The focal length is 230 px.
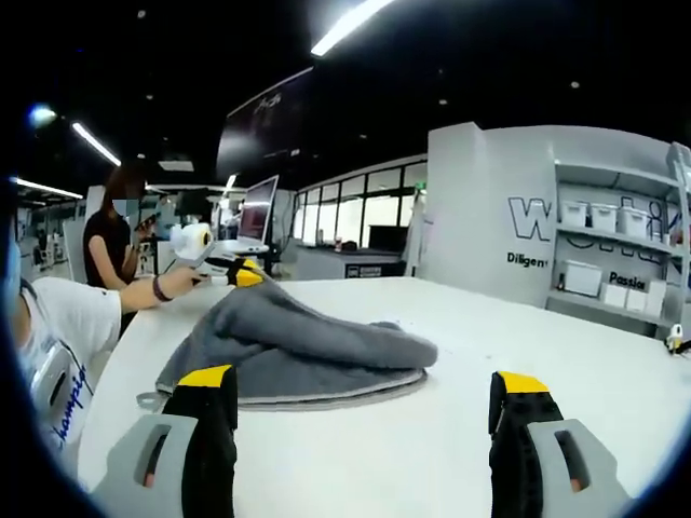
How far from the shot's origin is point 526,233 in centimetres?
200.5

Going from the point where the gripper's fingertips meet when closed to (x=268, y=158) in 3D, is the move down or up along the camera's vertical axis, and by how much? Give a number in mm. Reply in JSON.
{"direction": "up", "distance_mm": 432}

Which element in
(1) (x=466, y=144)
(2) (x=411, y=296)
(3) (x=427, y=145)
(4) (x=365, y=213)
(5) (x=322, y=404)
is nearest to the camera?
(5) (x=322, y=404)

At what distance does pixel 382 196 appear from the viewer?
4.426 metres

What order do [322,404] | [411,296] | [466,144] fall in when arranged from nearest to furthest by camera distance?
[322,404] → [411,296] → [466,144]

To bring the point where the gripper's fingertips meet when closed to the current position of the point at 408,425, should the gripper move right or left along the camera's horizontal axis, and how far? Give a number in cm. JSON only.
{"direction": "right", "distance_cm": 4.1}

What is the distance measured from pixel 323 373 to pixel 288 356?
5.3 cm

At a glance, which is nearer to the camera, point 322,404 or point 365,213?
point 322,404

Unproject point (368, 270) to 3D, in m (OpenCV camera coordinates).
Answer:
(0.117, -0.005, 2.688)

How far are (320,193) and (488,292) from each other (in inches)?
192.28

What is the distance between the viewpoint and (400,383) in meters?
0.267

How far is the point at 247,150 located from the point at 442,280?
2.617 meters

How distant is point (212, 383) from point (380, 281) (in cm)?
97.9

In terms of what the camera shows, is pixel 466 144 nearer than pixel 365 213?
Yes

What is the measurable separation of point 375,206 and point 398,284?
151.97 inches

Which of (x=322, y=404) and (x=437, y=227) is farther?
(x=437, y=227)

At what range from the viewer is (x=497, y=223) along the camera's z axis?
226.4cm

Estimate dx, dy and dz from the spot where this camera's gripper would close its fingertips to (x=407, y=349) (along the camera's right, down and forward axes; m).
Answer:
(0.053, 0.048, 0.157)

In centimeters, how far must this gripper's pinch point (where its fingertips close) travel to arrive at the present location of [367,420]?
12.9

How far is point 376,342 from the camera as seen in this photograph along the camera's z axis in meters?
0.284

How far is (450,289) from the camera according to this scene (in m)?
0.975

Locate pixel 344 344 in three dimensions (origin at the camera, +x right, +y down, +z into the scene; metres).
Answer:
(-0.018, 0.094, 0.280)

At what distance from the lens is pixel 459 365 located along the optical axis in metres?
0.326

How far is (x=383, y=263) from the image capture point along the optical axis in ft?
9.227

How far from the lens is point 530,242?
197.3 centimetres

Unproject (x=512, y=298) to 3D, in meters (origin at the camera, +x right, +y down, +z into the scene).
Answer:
(1.738, 0.313, 2.158)

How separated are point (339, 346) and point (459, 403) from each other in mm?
171
